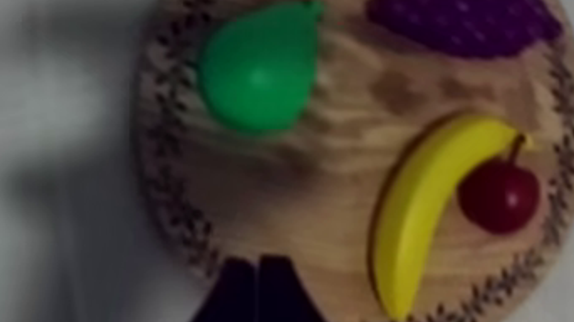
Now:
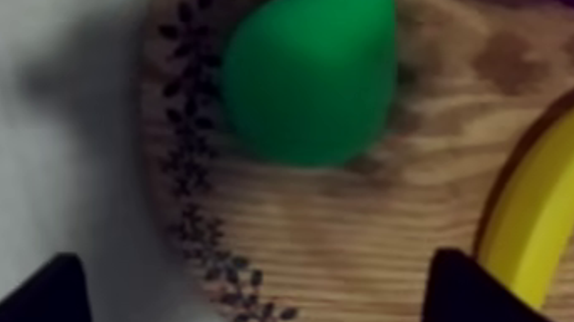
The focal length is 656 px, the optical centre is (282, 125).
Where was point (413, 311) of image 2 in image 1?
[323, 271]
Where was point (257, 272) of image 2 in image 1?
[208, 223]
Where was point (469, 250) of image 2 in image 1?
[366, 230]
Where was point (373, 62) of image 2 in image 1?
[300, 60]
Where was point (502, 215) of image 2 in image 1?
[391, 195]
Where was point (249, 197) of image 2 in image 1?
[206, 165]
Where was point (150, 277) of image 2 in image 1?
[125, 224]
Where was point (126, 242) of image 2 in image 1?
[111, 194]
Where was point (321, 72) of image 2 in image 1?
[267, 61]
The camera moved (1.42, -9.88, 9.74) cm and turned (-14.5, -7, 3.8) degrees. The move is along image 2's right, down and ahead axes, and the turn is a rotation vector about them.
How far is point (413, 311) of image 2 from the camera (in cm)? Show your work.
Match in image 1: (323, 271)
Lens distortion: too large to triangulate
Estimated depth ≈ 28.6 cm
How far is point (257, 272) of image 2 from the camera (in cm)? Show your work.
Match in image 1: (208, 223)
Lens distortion: small
Without the rotation = (208, 223) rotated by (14.5, 7, -3.8) degrees = (290, 58)
Parallax in y = 58 - 272 = -214 px
Pixels from centre = 58 - 125 = -67 px
Depth = (focal length * move down - pixels from centre * move ahead) / parallax = (656 * (-9.88) - (-67) * 9.74) / (-214) = (-6481.28 - (-652.58)) / (-214) = -5828.7 / (-214) = 27.2 cm
